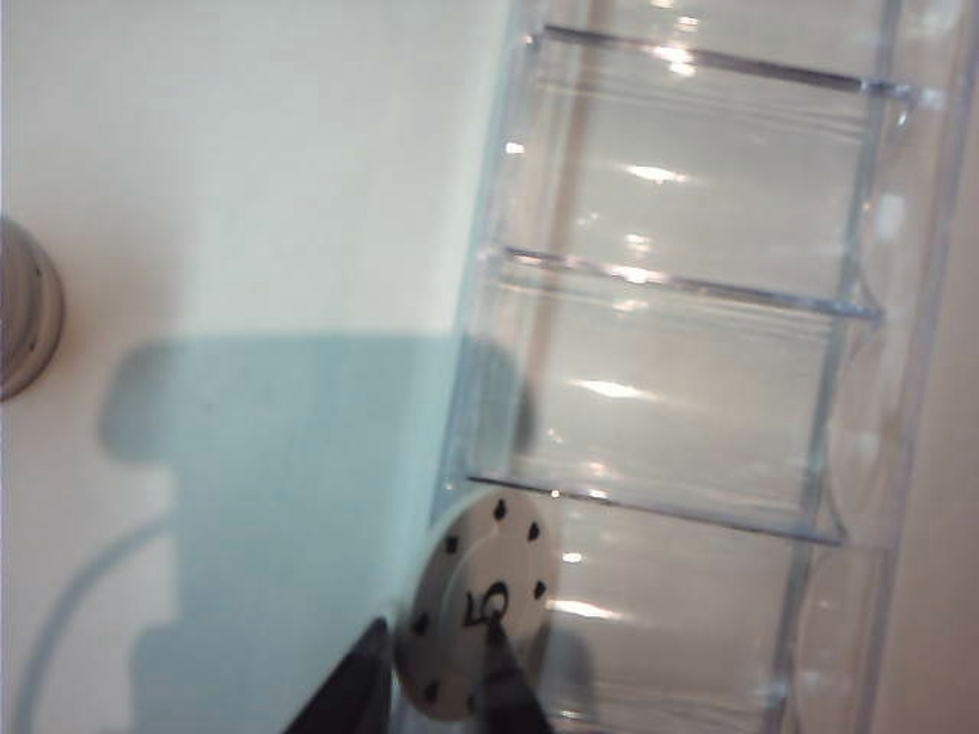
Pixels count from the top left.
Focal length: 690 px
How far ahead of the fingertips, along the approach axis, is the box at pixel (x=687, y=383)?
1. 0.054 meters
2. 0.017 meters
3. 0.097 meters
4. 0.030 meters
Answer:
1.
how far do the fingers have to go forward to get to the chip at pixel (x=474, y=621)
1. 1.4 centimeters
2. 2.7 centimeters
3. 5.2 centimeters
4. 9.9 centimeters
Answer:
1.
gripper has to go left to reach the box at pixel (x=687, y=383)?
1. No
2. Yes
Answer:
1.
